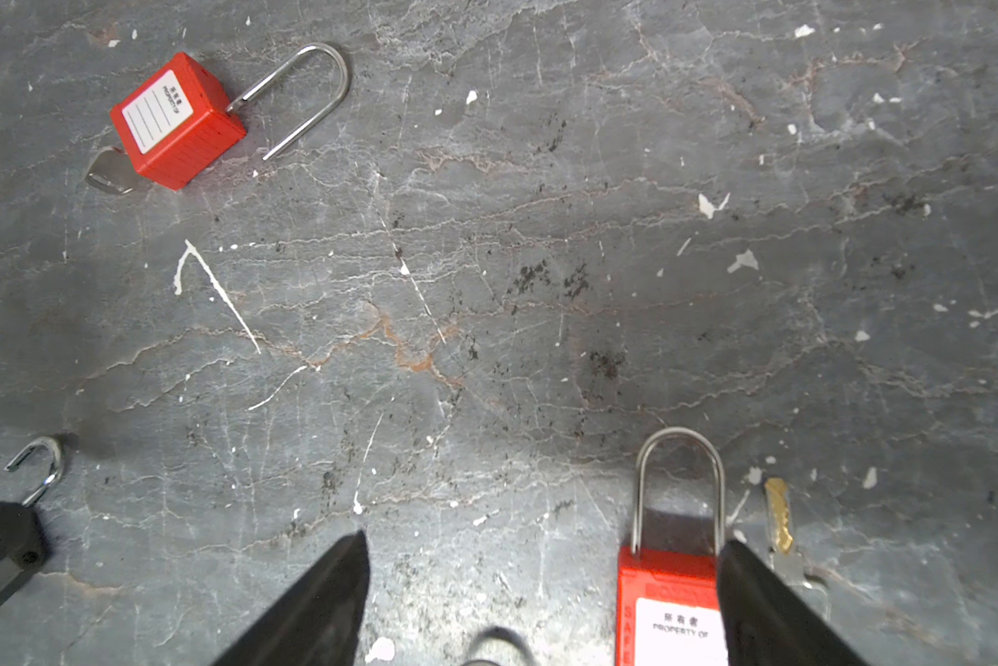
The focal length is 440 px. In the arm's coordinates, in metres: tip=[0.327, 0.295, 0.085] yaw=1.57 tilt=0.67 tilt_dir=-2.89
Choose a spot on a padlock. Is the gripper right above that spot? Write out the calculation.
Padlock: pixel (670, 629)
Where the gripper would land: (576, 486)
Gap right in the image: about 0.031 m
Gap up in the image: about -0.035 m
Image right, in the arm's axes = (cos(yaw), sin(yaw)) = (cos(1.57), sin(1.57)) = (0.001, 1.000)
Image up, in the arm's axes = (-sin(yaw), cos(yaw)) = (-1.000, 0.001)
Move = gap right * image right + gap up * image up = 0.031 * (0.001, 1.000) + (-0.035) * (-1.000, 0.001) = (0.035, 0.031) m
Goal = tip + move = (0.327, 0.295) + (0.035, 0.031) = (0.362, 0.326) m
Distance to move = sqrt(0.035^2 + 0.031^2) = 0.047 m
Lined up (within 0.02 m)? 0.047 >= 0.02, so no
